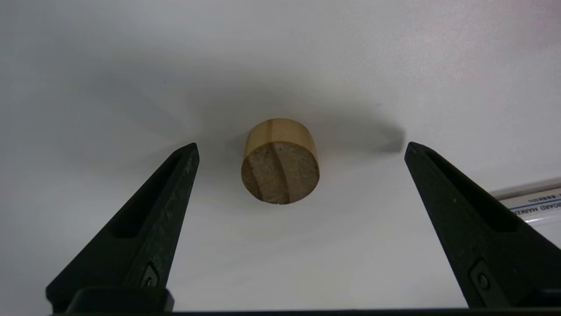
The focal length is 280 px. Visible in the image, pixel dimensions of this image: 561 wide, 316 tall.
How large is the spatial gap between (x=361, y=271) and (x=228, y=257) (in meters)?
0.086

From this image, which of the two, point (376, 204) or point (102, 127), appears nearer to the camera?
point (102, 127)

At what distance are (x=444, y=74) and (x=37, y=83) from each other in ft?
0.556

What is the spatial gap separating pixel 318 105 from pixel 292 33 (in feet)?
0.102

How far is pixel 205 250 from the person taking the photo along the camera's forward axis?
172 millimetres

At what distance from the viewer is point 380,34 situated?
0.108 m

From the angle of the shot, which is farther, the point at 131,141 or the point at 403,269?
the point at 403,269

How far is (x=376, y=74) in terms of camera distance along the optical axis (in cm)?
11.6

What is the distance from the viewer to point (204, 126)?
0.128 metres

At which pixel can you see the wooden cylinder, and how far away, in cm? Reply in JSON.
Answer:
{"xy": [280, 161], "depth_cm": 11.2}

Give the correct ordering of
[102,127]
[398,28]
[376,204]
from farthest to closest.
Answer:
[376,204], [102,127], [398,28]

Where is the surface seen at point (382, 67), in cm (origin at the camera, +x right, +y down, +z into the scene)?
(4.2, -3.7, 11.4)

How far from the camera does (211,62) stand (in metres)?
0.113

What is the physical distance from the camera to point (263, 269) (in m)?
0.182

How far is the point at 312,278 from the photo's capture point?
0.612 ft

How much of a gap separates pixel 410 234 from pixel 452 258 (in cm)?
7.7

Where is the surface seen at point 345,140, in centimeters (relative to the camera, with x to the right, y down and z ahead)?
(3.0, -0.9, 13.2)

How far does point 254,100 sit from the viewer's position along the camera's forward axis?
121 mm
